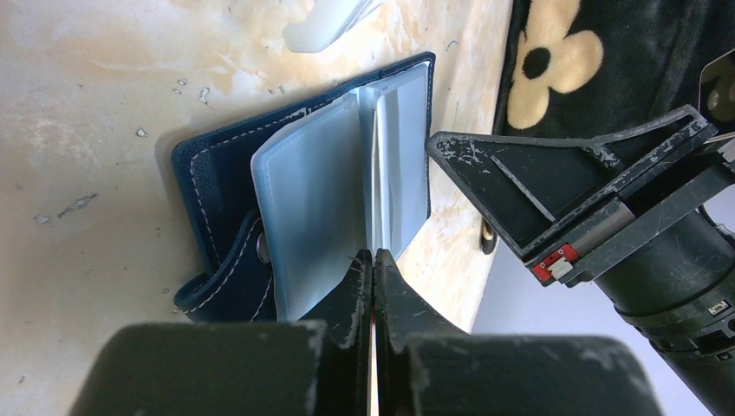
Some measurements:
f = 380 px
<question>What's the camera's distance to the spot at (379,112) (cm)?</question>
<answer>approximately 15.9 centimetres</answer>
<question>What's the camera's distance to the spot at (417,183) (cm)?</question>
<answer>approximately 21.2 centimetres</answer>
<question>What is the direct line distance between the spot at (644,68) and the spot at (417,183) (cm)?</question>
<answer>approximately 23.1 centimetres</answer>
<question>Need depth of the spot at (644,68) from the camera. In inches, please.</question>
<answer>approximately 11.6 inches</answer>
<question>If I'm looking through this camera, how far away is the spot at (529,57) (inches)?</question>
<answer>approximately 12.8 inches</answer>
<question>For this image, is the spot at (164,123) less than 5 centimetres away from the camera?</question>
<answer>no</answer>
